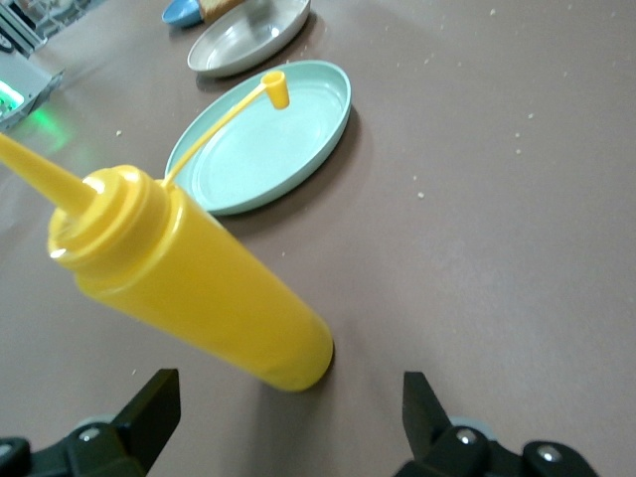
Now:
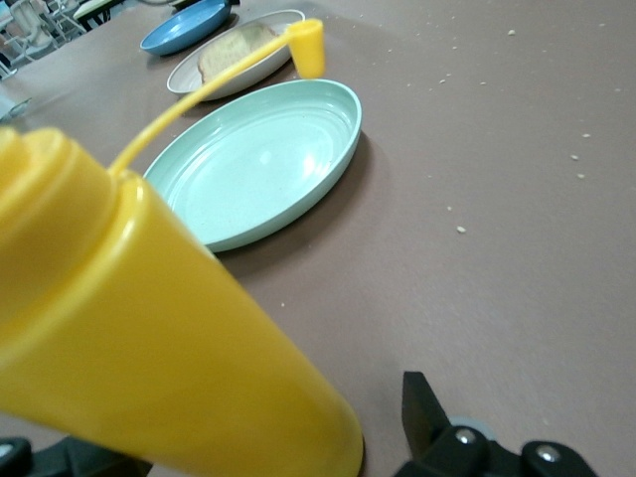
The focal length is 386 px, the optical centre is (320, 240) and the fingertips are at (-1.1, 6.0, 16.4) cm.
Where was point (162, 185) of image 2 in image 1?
[188, 157]
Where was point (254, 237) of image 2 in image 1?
[263, 201]
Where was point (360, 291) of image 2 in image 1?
[341, 244]
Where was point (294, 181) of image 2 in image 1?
[295, 154]
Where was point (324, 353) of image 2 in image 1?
[311, 288]
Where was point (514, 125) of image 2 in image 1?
[477, 105]
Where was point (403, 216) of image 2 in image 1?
[379, 184]
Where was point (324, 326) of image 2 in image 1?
[312, 269]
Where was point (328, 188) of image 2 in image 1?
[322, 160]
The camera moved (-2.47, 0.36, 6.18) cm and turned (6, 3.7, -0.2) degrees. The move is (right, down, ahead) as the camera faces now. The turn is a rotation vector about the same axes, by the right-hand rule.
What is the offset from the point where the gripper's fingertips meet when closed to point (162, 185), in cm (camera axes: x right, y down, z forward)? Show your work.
In image 1: (188, 157)
Lens distortion: small
Without the rotation = (188, 157) rotated by (-6, -3.7, 0.2) degrees = (162, 197)
Shift in y = 197 - 185 = 12 px
Pixels from centre = 197 - 240 = -43 px
Depth = (focal length * move down - pixels from centre * move ahead) / shift = (386 * 0.36 - (-43) * 6.18) / 12 = (138.96 - (-265.74)) / 12 = 404.7 / 12 = 33.7 cm
Right of the camera = (x - centre x) * depth / focal length = (162 - 320) * 33.7 / 386 = -13.8 cm
Down from the camera = (y - centre y) * depth / focal length = (185 - 240) * 33.7 / 386 = -4.8 cm
Offset = (right, down, depth) - fingertips = (-13.8, -4.8, 33.7) - (-1.1, 6.0, 16.4) = (-12.7, -10.8, 17.3) cm
Is that point where the fingertips would close? no
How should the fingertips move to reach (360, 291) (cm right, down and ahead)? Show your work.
In image 1: (341, 244)
Lens distortion: small
Without the rotation = (341, 244) rotated by (-6, -3.7, 0.2) degrees = (316, 285)
Shift in x = 316 - 360 = -44 px
Pixels from centre = 316 - 320 = -4 px
Depth = (focal length * move right - pixels from centre * move ahead) / shift = (386 * (-2.47) - (-4) * 6.18) / (-44) = (-953.42 - (-24.72)) / (-44) = -928.7 / (-44) = 21.1 cm
Right of the camera = (x - centre x) * depth / focal length = (360 - 320) * 21.1 / 386 = 2.2 cm
Down from the camera = (y - centre y) * depth / focal length = (291 - 240) * 21.1 / 386 = 2.8 cm
Offset = (right, down, depth) - fingertips = (2.2, 2.8, 21.1) - (-1.1, 6.0, 16.4) = (3.3, -3.2, 4.7) cm
Is that point where the fingertips would close? no
